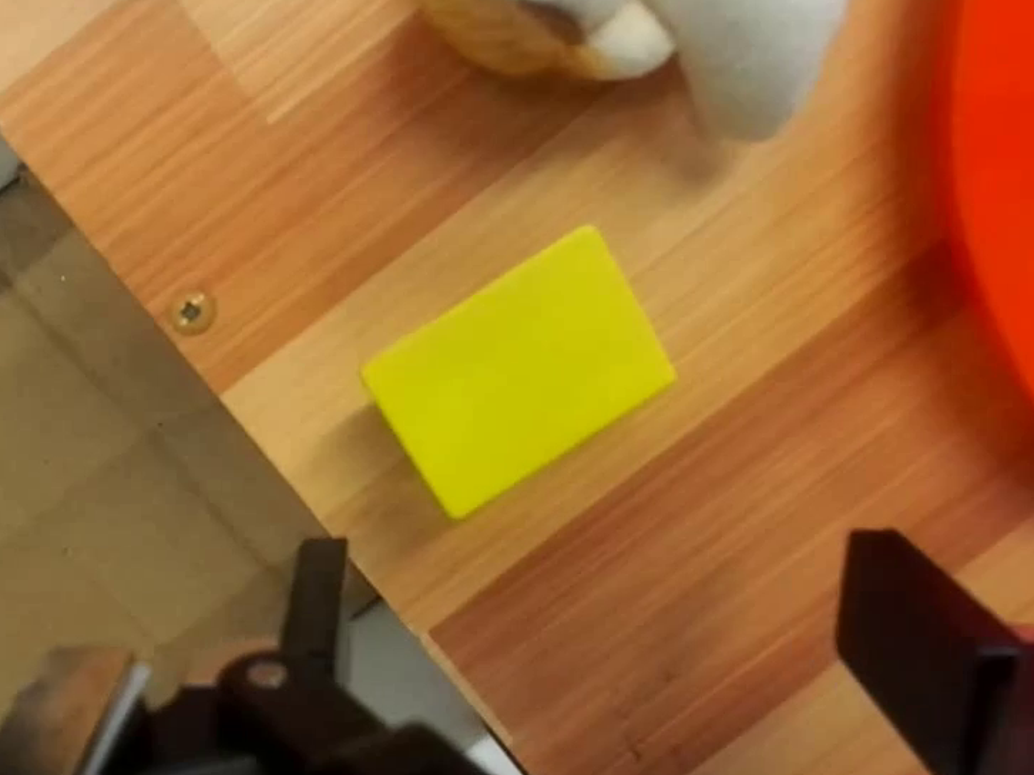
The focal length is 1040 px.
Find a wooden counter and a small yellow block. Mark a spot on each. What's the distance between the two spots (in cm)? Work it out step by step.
Wooden counter: at (712, 594), depth ≈ 19.6 cm
Small yellow block: at (520, 373), depth ≈ 14.8 cm
Offset across the image ≈ 5.5 cm
Depth offset = 19.6 - 14.8 = 4.8 cm
Straight-line distance = √(offset across the image² + depth offset²) = √(5.5² + 4.8²) = 7.3 cm
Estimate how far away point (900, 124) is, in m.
0.182
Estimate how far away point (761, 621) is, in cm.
19.9
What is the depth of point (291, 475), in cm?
18.3
